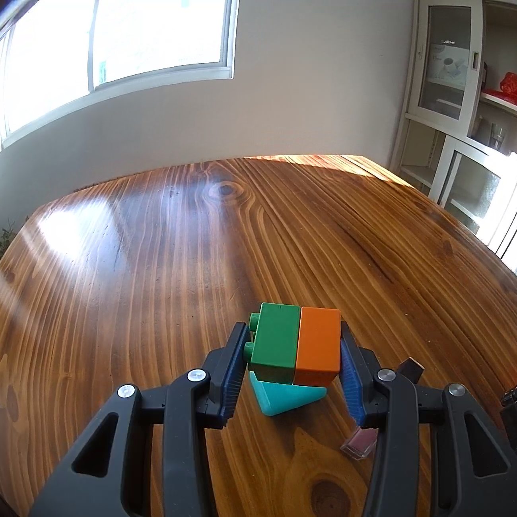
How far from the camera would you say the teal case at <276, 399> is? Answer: 14.9 centimetres from the camera.
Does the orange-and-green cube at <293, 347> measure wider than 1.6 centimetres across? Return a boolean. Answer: True
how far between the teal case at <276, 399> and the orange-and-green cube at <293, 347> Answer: They're about 7.6 centimetres apart.
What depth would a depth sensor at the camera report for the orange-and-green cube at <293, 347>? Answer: Approximately 10.0 centimetres.
